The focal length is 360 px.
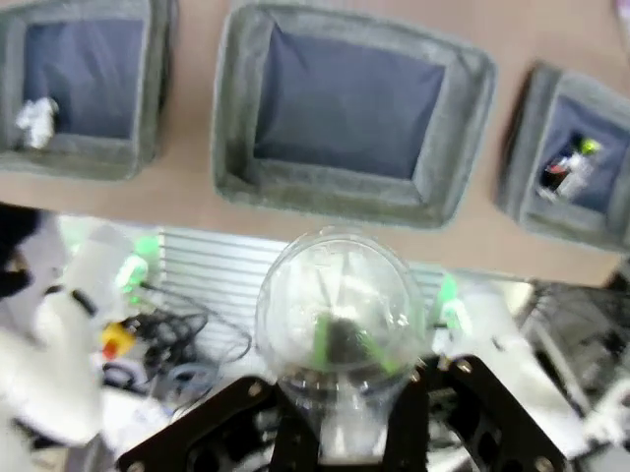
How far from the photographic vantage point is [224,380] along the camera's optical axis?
2.841 ft

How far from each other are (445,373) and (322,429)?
47mm

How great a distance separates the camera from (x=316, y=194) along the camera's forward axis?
1.453ft

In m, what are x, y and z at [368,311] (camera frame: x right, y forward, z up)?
(0.014, 0.099, -0.020)

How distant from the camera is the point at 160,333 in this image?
2.520 ft

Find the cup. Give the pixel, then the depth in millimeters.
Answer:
[340, 321], 98 millimeters

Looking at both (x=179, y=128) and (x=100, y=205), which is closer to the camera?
(x=179, y=128)

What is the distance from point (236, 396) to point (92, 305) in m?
0.55

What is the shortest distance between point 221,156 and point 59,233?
1609 mm

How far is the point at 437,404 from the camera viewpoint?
0.10 metres

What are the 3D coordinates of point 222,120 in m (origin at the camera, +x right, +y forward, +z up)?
(-0.100, 0.351, 0.125)

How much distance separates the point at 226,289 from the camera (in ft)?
2.37

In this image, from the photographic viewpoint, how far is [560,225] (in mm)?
461

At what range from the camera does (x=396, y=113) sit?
16.06 inches

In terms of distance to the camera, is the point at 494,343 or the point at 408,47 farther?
the point at 494,343

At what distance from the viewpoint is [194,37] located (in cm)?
35.4

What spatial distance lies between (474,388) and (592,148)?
0.48 metres
